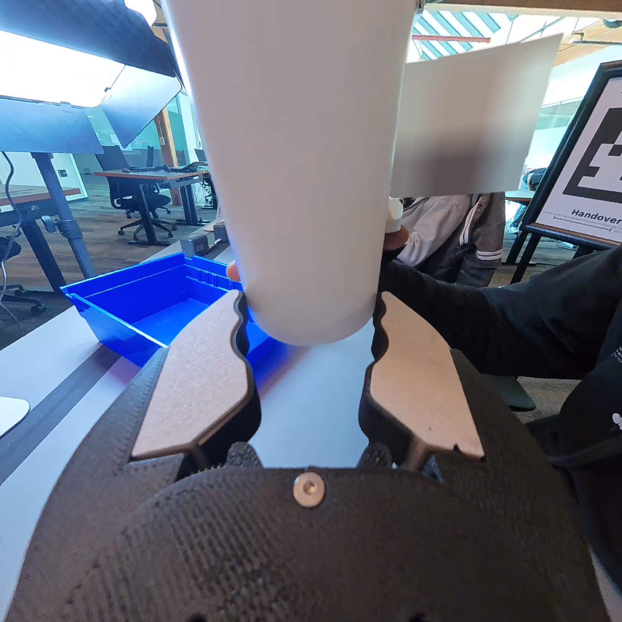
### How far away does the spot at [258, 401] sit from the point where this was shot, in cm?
The spot at [258, 401] sits about 8.1 centimetres away.

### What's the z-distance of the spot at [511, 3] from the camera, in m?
Estimated at 3.575 metres.

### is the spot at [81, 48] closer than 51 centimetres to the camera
Yes

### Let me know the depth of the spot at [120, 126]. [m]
Roughly 0.494 metres from the viewpoint.

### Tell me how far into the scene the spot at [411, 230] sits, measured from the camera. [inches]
Approximately 38.2 inches.

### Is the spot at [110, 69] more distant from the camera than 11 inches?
Yes

